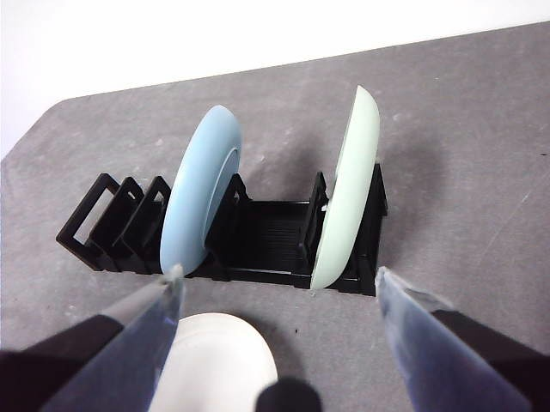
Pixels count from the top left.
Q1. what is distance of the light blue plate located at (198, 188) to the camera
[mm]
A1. The light blue plate located at (198, 188) sits about 355 millimetres away.

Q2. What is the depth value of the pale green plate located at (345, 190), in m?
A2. That's 0.286 metres.

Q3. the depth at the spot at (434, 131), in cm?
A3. 52.9 centimetres from the camera.

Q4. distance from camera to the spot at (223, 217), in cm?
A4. The depth is 45.6 centimetres.

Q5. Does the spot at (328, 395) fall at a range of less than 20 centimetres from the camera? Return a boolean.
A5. false

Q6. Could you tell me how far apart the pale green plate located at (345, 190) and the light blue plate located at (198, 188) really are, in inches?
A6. My estimate is 5.6 inches.

